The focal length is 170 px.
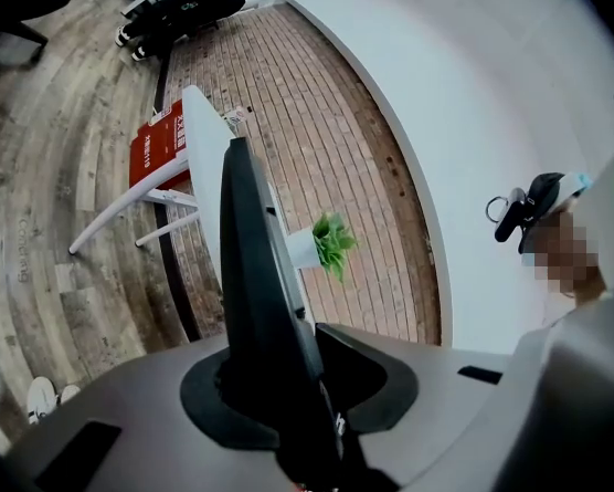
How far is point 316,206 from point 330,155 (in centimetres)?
28.0

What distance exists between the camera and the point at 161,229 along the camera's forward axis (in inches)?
23.43

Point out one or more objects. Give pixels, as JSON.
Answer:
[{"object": "keyboard", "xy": [253, 262]}]

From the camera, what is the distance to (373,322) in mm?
784

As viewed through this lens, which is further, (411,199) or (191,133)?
(411,199)

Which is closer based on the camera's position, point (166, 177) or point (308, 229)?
point (166, 177)

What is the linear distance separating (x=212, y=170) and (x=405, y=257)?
2.874ft

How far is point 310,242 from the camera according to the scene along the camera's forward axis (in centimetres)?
38.2

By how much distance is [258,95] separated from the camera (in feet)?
2.542

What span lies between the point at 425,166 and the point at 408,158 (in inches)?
4.14

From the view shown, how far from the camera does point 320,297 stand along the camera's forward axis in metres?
0.784

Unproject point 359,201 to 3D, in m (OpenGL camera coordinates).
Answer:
(0.257, 0.215, -0.778)

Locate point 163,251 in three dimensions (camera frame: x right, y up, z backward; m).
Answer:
(-0.821, -0.035, -0.765)

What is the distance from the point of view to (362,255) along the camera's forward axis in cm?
78.1

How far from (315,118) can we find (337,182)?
1.311 ft

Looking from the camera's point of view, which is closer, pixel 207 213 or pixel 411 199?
pixel 207 213

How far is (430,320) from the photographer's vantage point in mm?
778

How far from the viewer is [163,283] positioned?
0.724m
